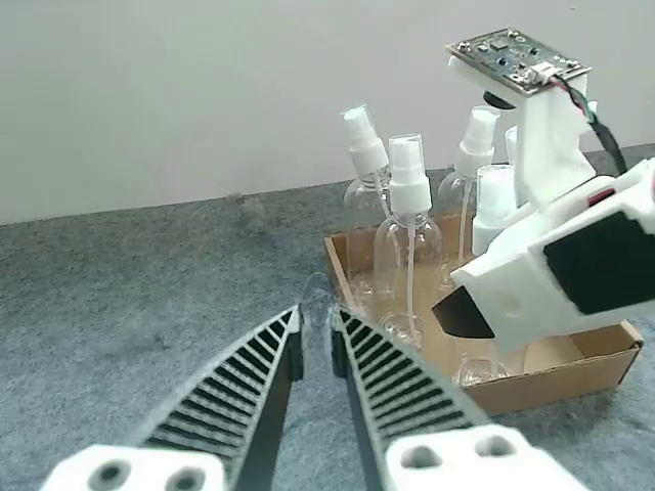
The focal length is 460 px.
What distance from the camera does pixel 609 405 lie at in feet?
0.896

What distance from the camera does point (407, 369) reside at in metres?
0.102

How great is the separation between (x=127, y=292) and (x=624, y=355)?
35.5cm

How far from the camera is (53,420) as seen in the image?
0.287m

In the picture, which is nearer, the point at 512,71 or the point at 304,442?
the point at 512,71

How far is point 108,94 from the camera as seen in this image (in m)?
0.423

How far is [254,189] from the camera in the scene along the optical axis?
1.640 ft

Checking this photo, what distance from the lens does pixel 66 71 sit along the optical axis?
1.329 feet

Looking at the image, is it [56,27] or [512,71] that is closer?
[512,71]

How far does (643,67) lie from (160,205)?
0.528 meters

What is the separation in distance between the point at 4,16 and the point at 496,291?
43.4 cm

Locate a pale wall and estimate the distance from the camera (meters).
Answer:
[154,91], 0.426 meters

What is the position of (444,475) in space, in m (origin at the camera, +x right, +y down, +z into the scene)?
(0.018, 0.035, 0.071)

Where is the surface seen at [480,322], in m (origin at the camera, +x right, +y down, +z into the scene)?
(0.062, 0.031, 0.187)

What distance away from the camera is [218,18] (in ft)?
1.303

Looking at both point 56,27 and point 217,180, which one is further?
point 217,180

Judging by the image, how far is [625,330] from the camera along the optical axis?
0.267 metres

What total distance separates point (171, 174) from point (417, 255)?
30.3 centimetres
